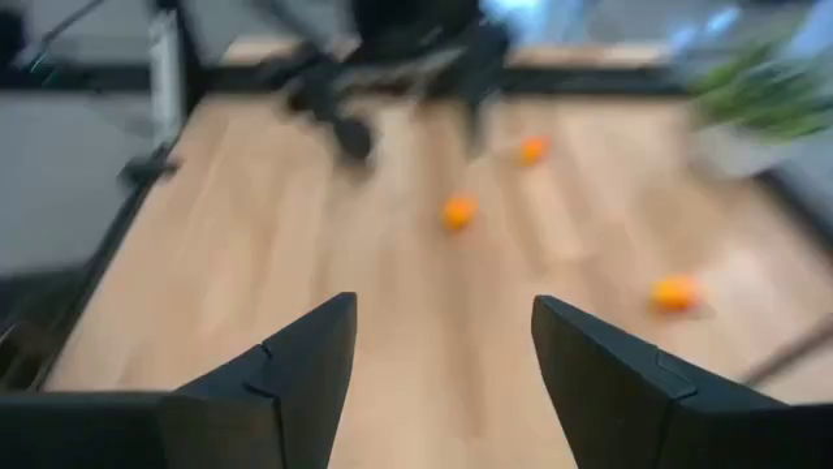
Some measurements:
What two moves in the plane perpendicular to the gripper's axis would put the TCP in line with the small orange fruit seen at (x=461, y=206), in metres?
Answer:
Right 0.038 m / down 0.067 m.
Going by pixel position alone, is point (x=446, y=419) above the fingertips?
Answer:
No.
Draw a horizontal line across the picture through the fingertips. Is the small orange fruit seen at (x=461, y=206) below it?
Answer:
No.
